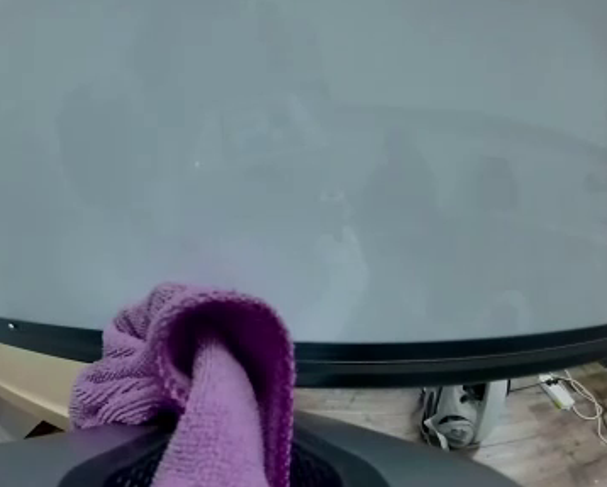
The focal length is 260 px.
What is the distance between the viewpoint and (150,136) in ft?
0.672

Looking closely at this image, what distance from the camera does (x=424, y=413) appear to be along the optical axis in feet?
2.630

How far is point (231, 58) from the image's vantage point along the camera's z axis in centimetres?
19.9

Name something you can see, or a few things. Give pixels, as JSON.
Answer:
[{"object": "cloth", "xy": [204, 418]}]

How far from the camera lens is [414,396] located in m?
0.965

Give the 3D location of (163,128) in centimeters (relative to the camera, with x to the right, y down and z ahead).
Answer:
(-12.1, -11.0, 20.4)

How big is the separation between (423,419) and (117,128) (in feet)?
3.702

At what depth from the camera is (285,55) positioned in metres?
0.200

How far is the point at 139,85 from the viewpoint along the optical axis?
0.197 metres

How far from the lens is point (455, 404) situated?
712 mm

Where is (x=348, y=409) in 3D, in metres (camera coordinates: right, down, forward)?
(0.213, 0.661, 0.927)

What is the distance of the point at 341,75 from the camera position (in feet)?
0.672
